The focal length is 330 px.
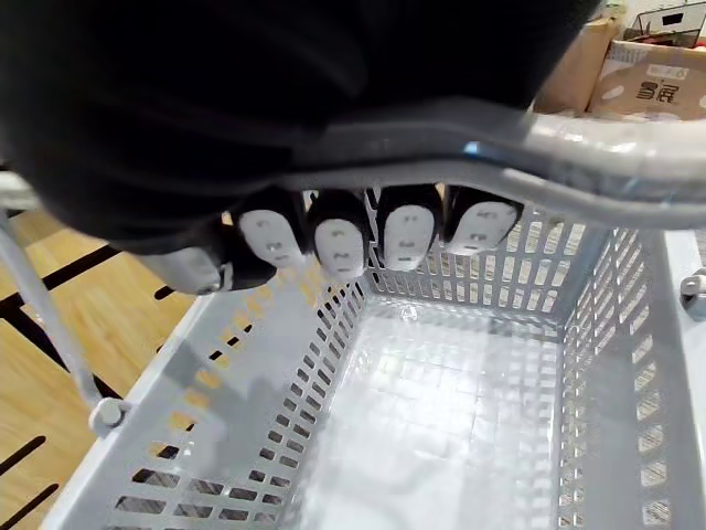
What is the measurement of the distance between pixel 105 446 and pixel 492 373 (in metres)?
0.31

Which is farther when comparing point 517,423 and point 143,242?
point 517,423

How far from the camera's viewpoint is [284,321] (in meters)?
0.27

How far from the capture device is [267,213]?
77mm

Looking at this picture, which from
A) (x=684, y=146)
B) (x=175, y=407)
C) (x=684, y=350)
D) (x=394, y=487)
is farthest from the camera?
(x=394, y=487)

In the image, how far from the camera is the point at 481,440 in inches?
11.66

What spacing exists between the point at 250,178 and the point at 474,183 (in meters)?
0.04

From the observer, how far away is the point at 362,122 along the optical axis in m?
0.06

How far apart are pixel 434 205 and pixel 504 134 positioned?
0.02 m

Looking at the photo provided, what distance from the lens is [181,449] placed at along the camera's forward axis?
0.19m

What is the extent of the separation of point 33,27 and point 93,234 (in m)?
0.04

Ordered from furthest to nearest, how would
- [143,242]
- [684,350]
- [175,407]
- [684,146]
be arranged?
[175,407] → [684,350] → [143,242] → [684,146]

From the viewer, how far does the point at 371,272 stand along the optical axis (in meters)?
0.38

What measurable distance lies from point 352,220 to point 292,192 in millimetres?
15

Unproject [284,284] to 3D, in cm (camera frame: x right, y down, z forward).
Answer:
(-4.8, 0.4, 26.7)

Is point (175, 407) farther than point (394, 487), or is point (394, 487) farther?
point (394, 487)

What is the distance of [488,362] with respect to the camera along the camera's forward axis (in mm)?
334

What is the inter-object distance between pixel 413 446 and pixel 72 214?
31.4 cm

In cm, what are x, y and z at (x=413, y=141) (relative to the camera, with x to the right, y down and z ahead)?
(1.3, -2.5, 6.1)

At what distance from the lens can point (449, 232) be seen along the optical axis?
3.47 inches

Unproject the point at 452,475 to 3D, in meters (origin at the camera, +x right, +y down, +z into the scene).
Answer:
(0.092, 0.167, 0.285)

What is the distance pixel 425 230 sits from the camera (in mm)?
84

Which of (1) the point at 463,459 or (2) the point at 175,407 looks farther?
(1) the point at 463,459
